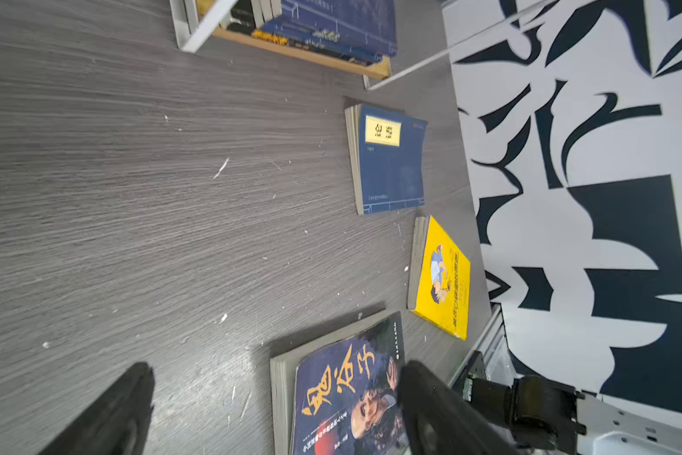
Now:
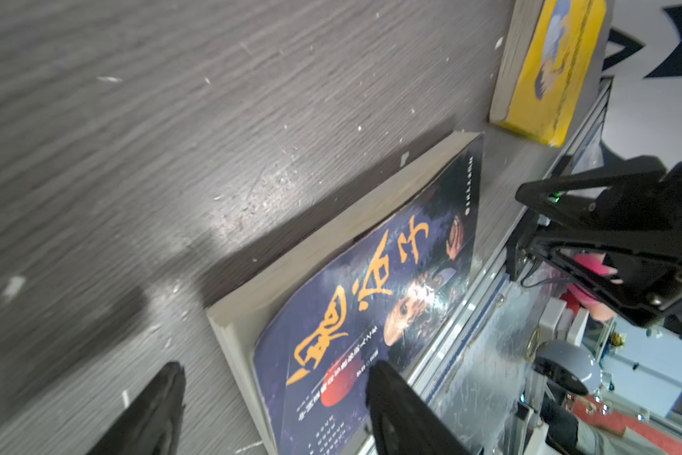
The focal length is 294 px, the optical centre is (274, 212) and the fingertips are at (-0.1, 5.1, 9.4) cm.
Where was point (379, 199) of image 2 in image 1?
[348, 329]
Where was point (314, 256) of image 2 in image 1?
[317, 346]
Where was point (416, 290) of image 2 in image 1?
[370, 400]
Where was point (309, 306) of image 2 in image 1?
[315, 367]
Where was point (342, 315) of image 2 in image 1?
[328, 387]
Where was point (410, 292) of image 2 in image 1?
[366, 399]
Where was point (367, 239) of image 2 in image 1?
[340, 343]
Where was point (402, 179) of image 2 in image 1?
[358, 324]
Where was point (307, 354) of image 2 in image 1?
[312, 399]
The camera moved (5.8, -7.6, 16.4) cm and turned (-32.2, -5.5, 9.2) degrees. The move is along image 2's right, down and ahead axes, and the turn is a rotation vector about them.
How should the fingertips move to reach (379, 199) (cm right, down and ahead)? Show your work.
Match in image 1: (348, 329)
Lens distortion: small, but non-square pixels can throw off triangulation
Estimated depth ≈ 16.1 cm
Right of the camera = (x - centre x) × depth / focal length = (379 - 274) × 16.1 / 294 = 5.8 cm
Down from the camera = (y - centre y) × depth / focal length = (199 - 212) × 16.1 / 294 = -0.7 cm
From the fingertips = (right, down, depth) - fingertips = (5.8, -0.7, 16.1) - (-0.1, 5.1, 9.4) = (5.9, -5.8, 6.7) cm
Between the fingers? no
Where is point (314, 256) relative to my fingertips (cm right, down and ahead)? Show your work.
Match in image 1: (317, 346)
Lens distortion: small, but non-square pixels can throw off triangulation
Estimated depth ≈ 13.3 cm
Right of the camera = (x - centre x) × depth / focal length = (314 - 274) × 13.3 / 294 = 1.8 cm
Down from the camera = (y - centre y) × depth / focal length = (256 - 212) × 13.3 / 294 = 2.0 cm
From the fingertips = (right, down, depth) - fingertips = (1.8, 2.0, 13.3) - (-0.1, 5.1, 9.4) = (1.9, -3.1, 3.9) cm
Between the fingers? no
